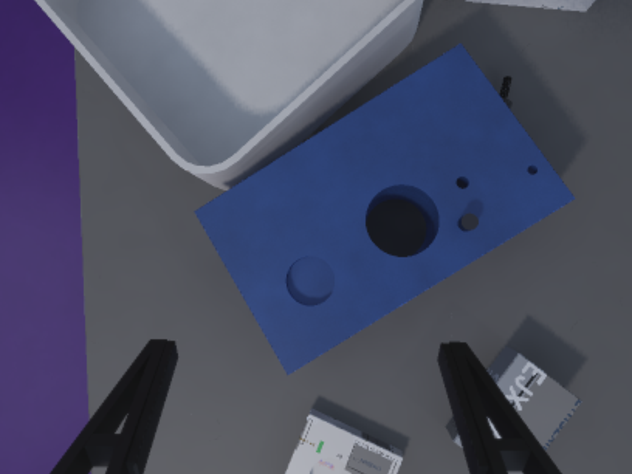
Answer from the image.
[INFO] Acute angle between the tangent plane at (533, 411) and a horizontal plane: 0°
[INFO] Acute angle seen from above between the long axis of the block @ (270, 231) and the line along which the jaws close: 32°
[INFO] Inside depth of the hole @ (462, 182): 1.3 cm
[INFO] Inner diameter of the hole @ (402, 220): 4.5 cm
